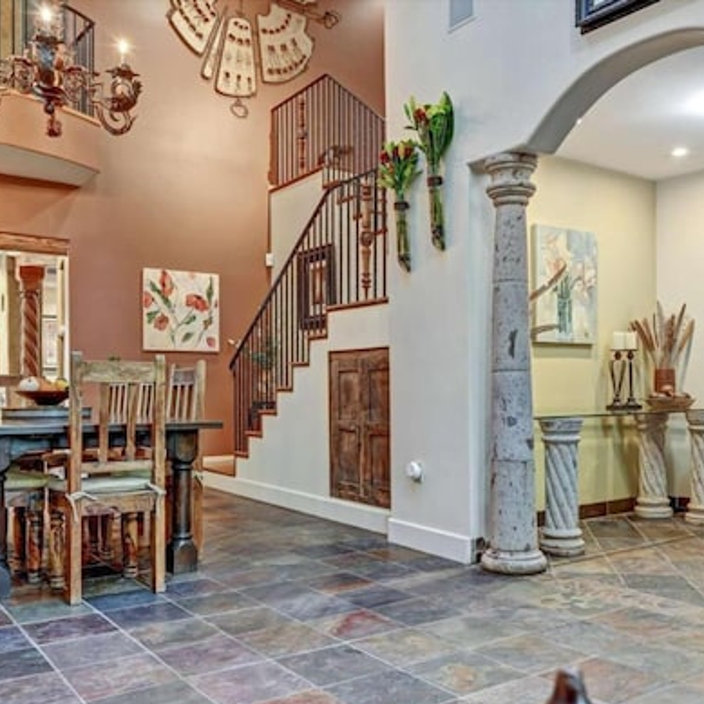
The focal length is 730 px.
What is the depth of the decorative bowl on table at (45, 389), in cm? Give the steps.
Edge pixels: (15, 389), (68, 394)
Physical size ≈ 30.5 cm
Size in the image = √((68 − 15)² + (394 − 389)²) = 53 px
Depth = focal length × physical size / size in the image = 730 × 30.5 / 53 = 420.1 cm
